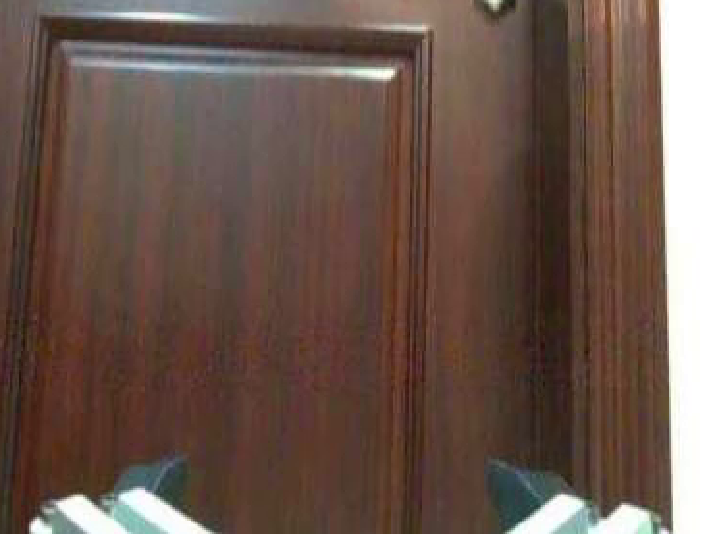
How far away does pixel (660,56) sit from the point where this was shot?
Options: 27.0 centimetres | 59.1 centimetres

59.1 centimetres

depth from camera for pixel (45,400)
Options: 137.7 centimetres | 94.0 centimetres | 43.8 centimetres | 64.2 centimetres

64.2 centimetres

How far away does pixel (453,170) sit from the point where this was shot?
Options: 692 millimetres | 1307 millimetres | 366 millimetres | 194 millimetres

692 millimetres

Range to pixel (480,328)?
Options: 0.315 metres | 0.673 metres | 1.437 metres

0.673 metres

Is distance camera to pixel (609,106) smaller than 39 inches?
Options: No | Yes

Yes

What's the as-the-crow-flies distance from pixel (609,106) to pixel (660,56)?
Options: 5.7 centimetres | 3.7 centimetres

5.7 centimetres

